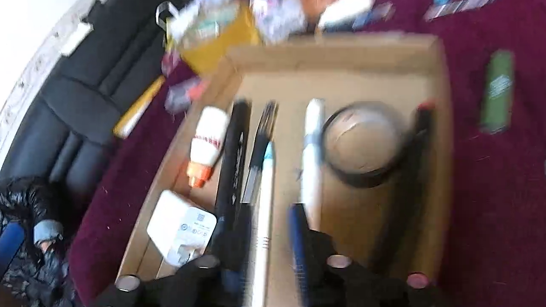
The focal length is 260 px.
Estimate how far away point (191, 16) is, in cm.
79.0
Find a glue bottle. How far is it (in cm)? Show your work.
Location: (206, 145)
Endpoints: (193, 187), (217, 108)
Size in pixels = sqrt((217 - 193)^2 + (187 - 108)^2) = 83 px
Real size: about 7.5 cm
Depth = focal length * real size / size in pixels = 260 * 7.5 / 83 = 23.5 cm
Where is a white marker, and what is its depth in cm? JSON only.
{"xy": [311, 142], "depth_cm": 18.6}
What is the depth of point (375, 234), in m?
0.141
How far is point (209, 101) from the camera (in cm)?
24.9
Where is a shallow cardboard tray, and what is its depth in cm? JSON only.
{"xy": [357, 54], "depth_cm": 19.2}
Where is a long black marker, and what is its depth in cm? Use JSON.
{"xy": [412, 173], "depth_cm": 14.1}
